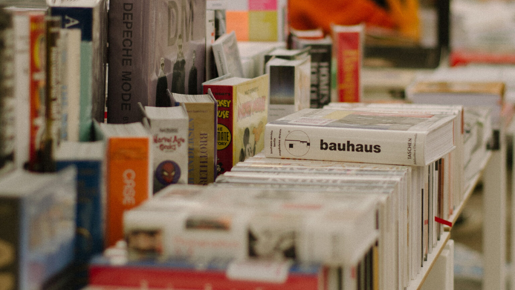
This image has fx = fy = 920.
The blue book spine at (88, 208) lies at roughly 89.0 centimeters from the camera.
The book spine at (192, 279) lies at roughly 83.8 centimeters from the camera.
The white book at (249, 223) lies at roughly 83.8 centimeters from the camera.
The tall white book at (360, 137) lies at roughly 116.5 centimeters from the camera.
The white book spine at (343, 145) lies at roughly 117.5 centimeters from the camera.
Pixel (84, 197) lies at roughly 88.8 centimeters from the camera.
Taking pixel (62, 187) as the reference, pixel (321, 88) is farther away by 77.8 centimeters.
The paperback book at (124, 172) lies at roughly 91.3 centimeters from the camera.
